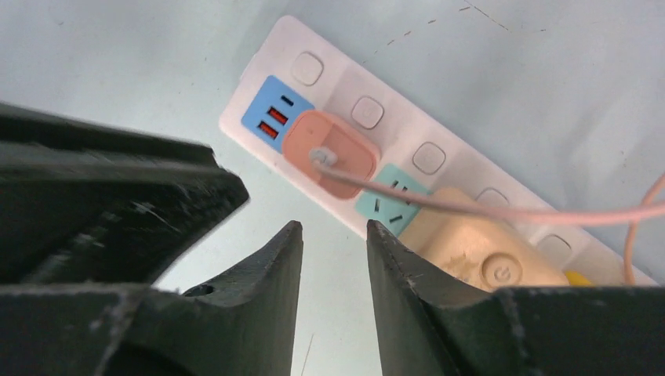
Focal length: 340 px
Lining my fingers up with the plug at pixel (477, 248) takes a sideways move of 55 millimeters to the right.
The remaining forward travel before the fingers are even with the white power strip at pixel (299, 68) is 91 millimeters.
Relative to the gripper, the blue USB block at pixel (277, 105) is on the left.
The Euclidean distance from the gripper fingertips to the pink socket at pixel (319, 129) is 44 millimeters.
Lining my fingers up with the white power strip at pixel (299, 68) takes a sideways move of 20 millimeters to the left.
